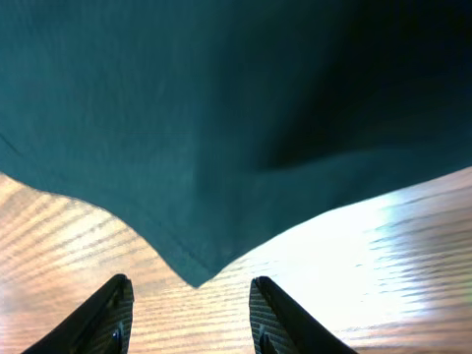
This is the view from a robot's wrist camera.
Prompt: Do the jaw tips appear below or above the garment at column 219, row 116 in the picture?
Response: below

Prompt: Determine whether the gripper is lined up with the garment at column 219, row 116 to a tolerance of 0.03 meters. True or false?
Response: false

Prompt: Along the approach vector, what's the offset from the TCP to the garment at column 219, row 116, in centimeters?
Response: roughly 5.3 centimeters

